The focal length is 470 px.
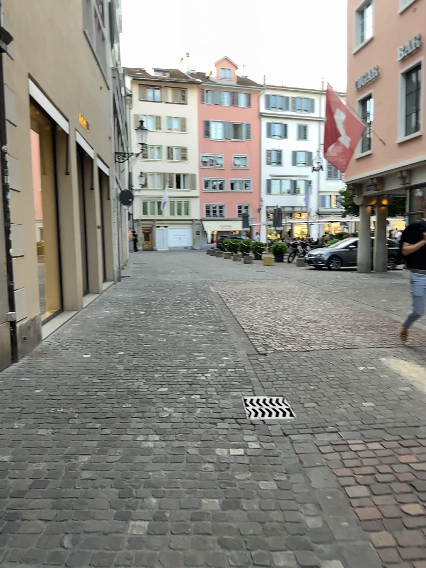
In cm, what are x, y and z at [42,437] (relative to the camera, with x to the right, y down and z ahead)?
(-113, 106, 314)

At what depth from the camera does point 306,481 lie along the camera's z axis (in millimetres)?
2641

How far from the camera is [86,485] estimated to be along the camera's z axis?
99.6 inches

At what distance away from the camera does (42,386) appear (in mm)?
4211

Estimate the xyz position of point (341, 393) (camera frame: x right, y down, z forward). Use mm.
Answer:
(1118, 991, 4078)

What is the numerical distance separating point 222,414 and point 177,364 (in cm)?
141

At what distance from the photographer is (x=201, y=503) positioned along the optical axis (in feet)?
7.84

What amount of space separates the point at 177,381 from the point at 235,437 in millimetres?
1267

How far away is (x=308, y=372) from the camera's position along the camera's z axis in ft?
15.3

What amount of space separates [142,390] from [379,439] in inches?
77.9

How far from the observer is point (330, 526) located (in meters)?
2.23

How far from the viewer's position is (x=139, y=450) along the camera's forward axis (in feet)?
9.75

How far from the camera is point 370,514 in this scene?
2.30 meters

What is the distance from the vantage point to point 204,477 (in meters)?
2.66

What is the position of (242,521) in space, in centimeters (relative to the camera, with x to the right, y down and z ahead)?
(14, 116, 226)
